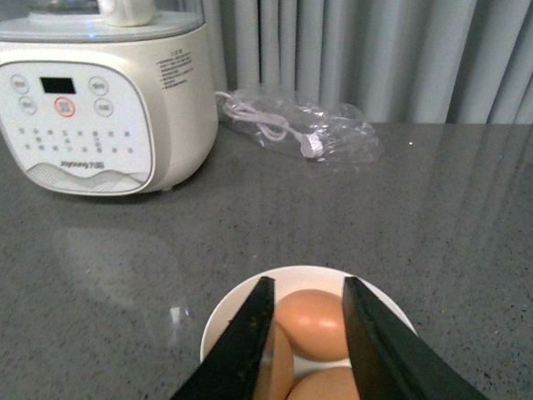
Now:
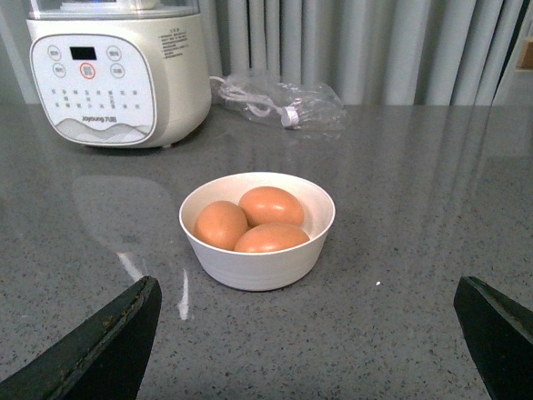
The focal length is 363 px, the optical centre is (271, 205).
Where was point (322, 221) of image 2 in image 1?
hidden
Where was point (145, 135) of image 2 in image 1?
[140, 184]
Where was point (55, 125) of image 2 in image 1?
[25, 169]
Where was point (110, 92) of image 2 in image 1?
[95, 133]
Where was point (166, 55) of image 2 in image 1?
[166, 85]
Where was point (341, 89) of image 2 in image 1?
[364, 103]
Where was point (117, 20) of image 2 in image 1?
[102, 43]
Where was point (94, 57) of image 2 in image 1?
[72, 90]
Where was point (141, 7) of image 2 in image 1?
[133, 24]
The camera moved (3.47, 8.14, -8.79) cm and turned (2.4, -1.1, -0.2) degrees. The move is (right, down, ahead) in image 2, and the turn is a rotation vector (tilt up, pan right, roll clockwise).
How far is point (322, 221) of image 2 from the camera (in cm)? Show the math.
In image 1: hidden, so can't triangulate
Estimated depth ≈ 29.0 cm
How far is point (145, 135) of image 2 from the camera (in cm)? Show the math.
In image 1: (140, 184)
Lens distortion: small
Corrected for the turn = (140, 184) rotated by (-2.4, 1.1, 0.2) degrees = (148, 199)
Parallax in y = 199 − 135 = 64 px
Pixels from centre = 199 − 205 = -6 px
Depth = (focal length × move down − pixels from centre × move ahead) ÷ parallax = (363 × 8.14 − (-6) × (-8.79)) ÷ 64 = (2954.82 − 52.74) ÷ 64 = 2902.08 ÷ 64 = 45.3 cm
